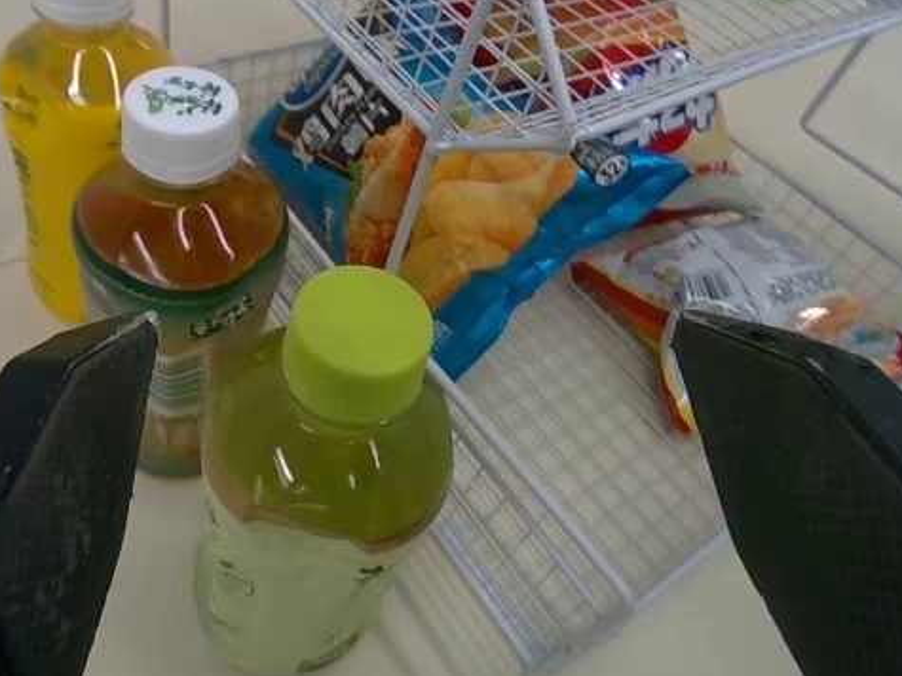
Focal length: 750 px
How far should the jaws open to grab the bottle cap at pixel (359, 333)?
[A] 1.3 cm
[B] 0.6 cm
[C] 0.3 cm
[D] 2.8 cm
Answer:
[D]
